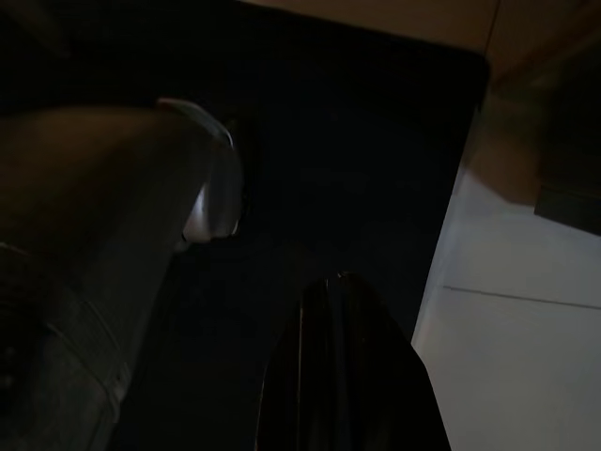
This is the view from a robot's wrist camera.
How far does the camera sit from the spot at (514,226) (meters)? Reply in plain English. About 0.650 meters.
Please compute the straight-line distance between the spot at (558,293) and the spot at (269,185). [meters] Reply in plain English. Roughly 0.557 meters in a straight line.
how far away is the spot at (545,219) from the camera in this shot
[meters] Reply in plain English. Around 0.648 meters.
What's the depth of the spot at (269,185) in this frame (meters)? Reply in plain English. Roughly 0.601 meters from the viewpoint.
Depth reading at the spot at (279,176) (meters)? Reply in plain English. The camera is 0.601 meters from the spot at (279,176).
